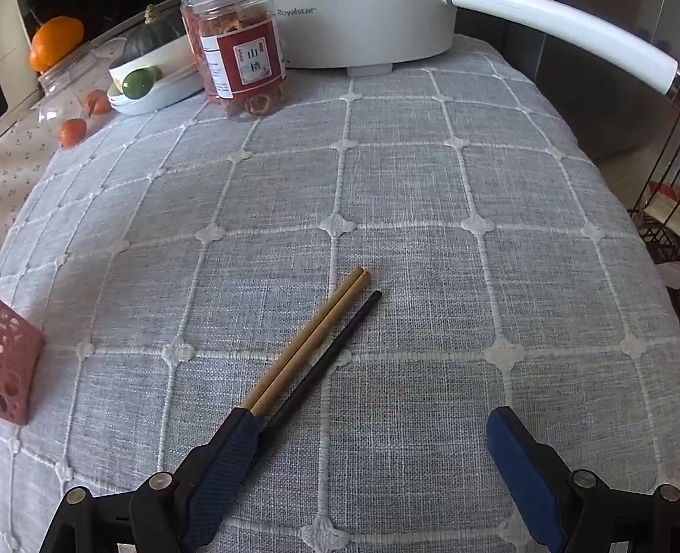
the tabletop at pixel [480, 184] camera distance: 17.5 centimeters
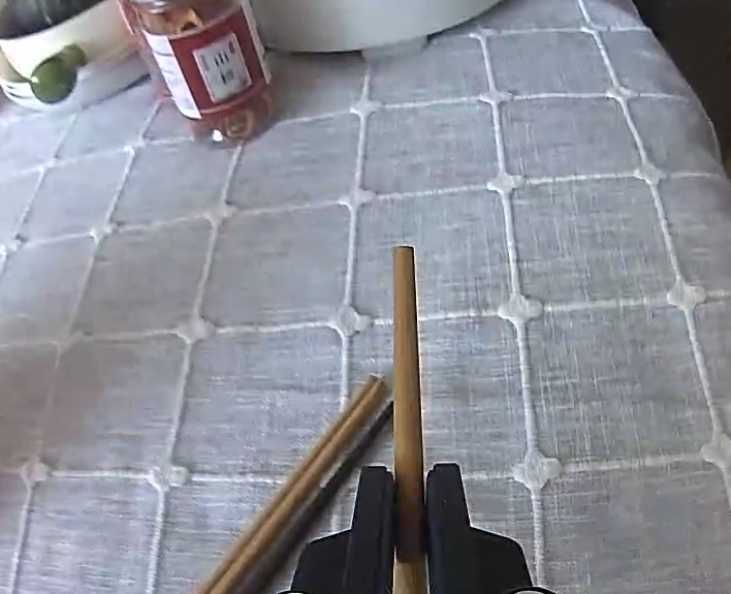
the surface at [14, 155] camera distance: 40.5 centimeters
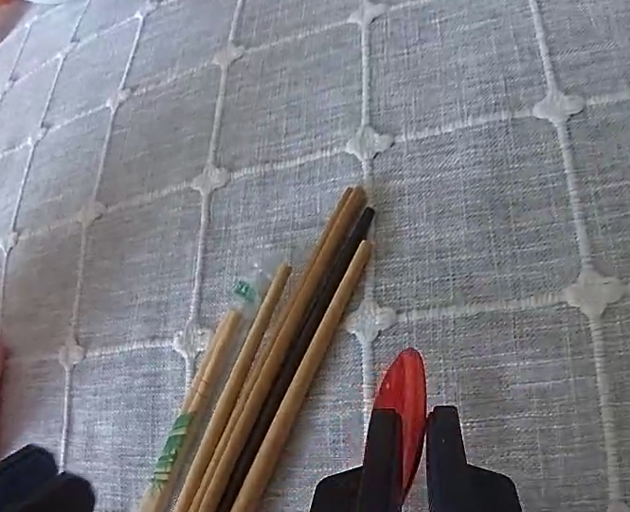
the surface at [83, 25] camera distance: 36.3 centimeters
